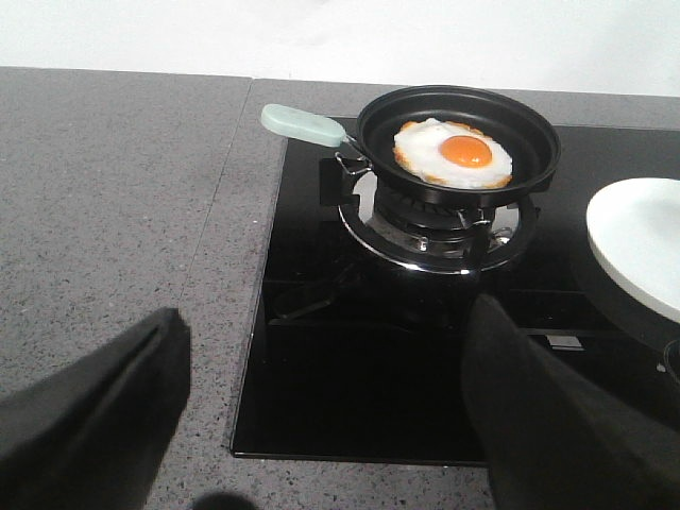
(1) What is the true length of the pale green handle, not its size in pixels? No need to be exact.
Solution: It's about 64mm long.
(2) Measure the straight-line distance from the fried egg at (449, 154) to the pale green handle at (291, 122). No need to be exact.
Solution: That's roughly 132mm.
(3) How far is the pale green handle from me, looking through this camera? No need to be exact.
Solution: Close to 379mm.
